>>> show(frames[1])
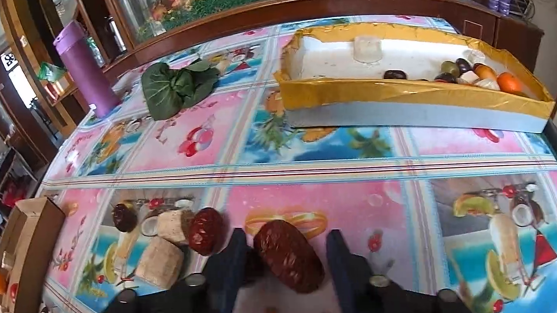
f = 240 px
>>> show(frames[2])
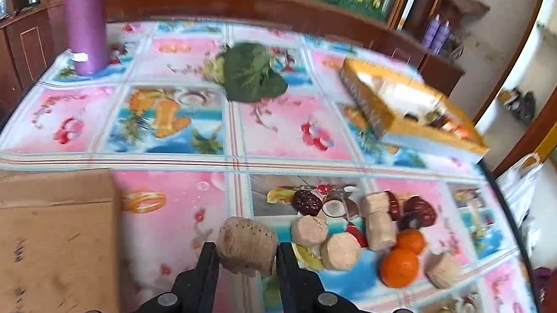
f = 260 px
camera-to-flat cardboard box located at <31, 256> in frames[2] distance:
149 mm.
